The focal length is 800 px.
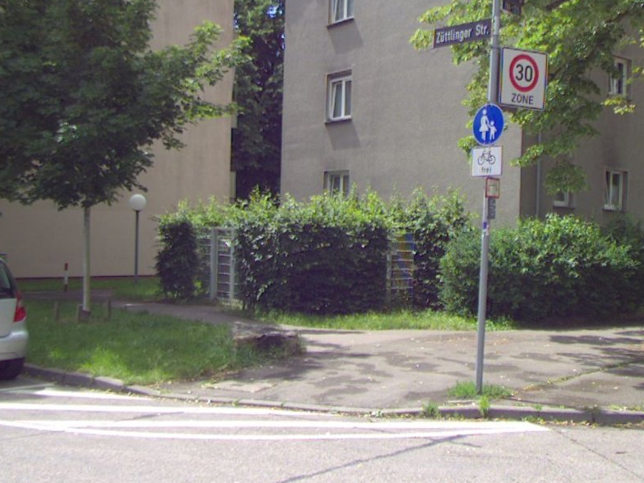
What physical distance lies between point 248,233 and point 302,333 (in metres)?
3.73

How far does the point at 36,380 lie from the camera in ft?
30.7

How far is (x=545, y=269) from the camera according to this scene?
49.7 feet

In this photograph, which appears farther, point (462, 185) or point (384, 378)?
point (462, 185)

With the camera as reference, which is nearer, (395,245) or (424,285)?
(395,245)

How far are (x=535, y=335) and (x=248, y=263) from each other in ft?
19.5

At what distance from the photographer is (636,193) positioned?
2084 cm

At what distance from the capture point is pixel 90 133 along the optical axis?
40.6ft

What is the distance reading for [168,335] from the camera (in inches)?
431

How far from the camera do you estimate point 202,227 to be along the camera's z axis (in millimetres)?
19096

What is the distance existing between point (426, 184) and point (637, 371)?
37.5 ft

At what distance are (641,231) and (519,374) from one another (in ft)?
30.0

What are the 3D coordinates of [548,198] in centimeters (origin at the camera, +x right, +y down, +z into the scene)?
(524, -95, 1867)

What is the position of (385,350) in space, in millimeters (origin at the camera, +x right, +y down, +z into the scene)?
(878, 1460, 11186)

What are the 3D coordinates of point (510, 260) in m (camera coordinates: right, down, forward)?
(3.53, 0.36, 15.18)

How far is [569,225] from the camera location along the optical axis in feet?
52.7

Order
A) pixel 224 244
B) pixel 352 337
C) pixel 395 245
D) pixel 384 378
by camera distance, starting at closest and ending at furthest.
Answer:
pixel 384 378
pixel 352 337
pixel 395 245
pixel 224 244

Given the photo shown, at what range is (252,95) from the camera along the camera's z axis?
39.8 meters

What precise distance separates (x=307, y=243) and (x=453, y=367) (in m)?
6.44

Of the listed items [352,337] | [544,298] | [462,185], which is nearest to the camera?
[352,337]

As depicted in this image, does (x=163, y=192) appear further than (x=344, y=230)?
Yes

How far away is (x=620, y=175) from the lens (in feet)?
68.8

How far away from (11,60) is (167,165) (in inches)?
690
